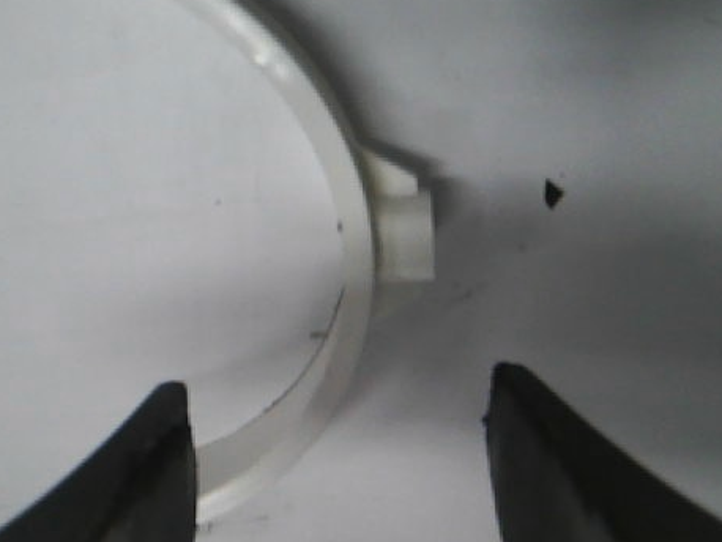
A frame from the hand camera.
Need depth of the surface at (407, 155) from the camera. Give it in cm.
16.6 centimeters
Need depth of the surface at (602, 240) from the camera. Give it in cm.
17.1 centimeters
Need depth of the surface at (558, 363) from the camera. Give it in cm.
18.0 centimeters
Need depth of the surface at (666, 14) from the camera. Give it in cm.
15.6 centimeters
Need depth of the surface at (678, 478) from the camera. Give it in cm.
18.8 centimeters
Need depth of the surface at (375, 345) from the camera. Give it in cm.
18.0 centimeters
